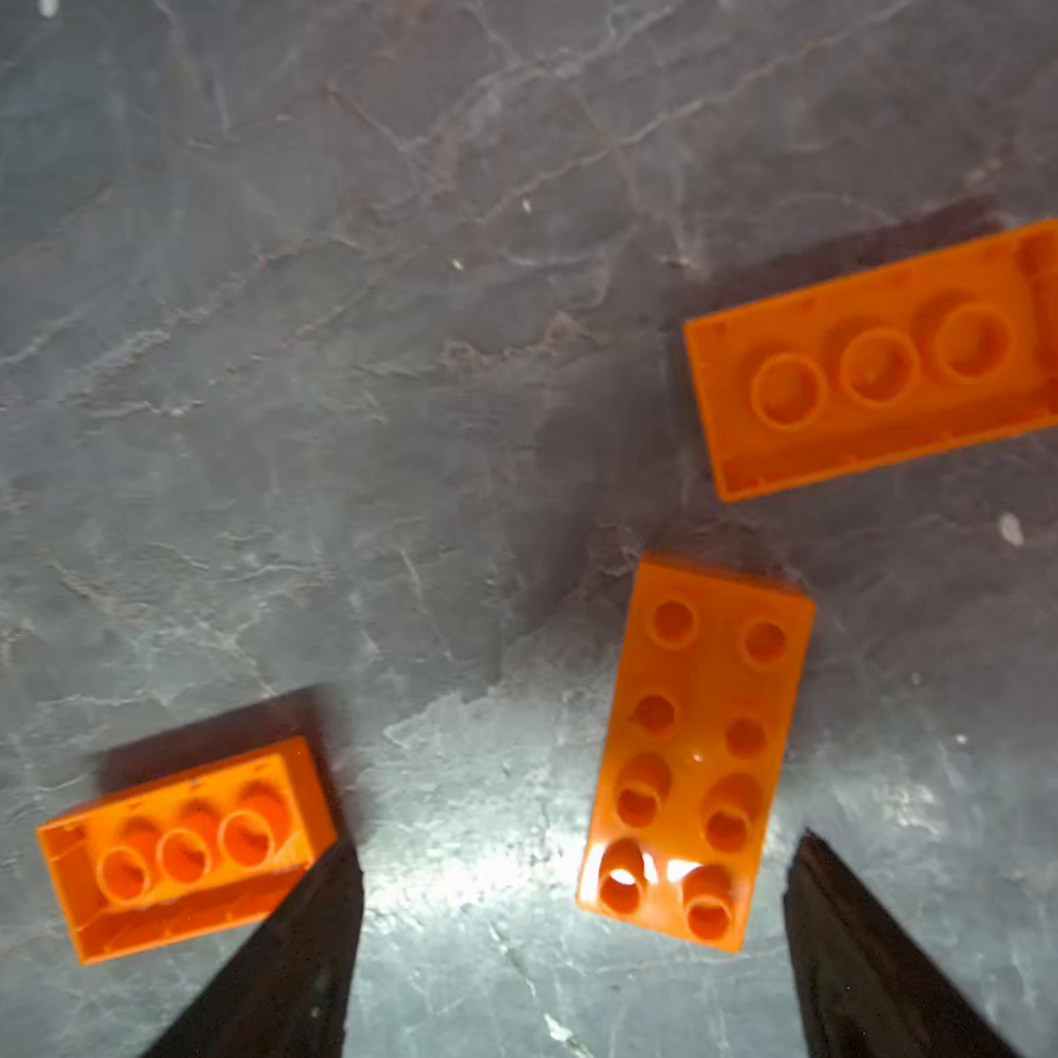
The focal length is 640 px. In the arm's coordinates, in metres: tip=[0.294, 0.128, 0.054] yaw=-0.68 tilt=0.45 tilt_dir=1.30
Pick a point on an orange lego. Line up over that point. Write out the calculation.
Orange lego: at (720, 631)
Going straight down, the gripper lands at: (586, 795)
Error right in the image ≈ 0.024 m
Error up in the image ≈ 0.031 m
Image right, in the arm's axes = (cos(yaw), sin(yaw)) = (cos(-0.68), sin(-0.68)) = (0.778, -0.629)
Image up, in the arm's axes = (-sin(yaw), cos(yaw)) = (0.629, 0.778)
Move = error right · image right + error up · image up = 0.024 · (0.778, -0.629) + 0.031 · (0.629, 0.778) = (0.038, 0.009) m
Target = tip + move = (0.294, 0.128) + (0.038, 0.009) = (0.332, 0.137) m
Distance to move = √(0.038² + 0.009²) = 0.039 m
Lined up before the move (within 0.02 m)? 0.039 ≥ 0.02, so no
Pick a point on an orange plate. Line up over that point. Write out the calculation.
Orange plate: at (928, 356)
Going straight down, the gripper lands at: (586, 795)
Error right in the image ≈ 0.060 m
Error up in the image ≈ 0.077 m
Image right, in the arm's axes = (cos(yaw), sin(yaw)) = (cos(-0.68), sin(-0.68)) = (0.778, -0.629)
Image up, in the arm's axes = (-sin(yaw), cos(yaw)) = (0.629, 0.778)
Move = error right · image right + error up · image up = 0.060 · (0.778, -0.629) + 0.077 · (0.629, 0.778) = (0.095, 0.022) m
Target = tip + move = (0.294, 0.128) + (0.095, 0.022) = (0.389, 0.150) m
Distance to move = √(0.095² + 0.022²) = 0.098 m
Lined up before the move (within 0.02 m)? 0.098 ≥ 0.02, so no
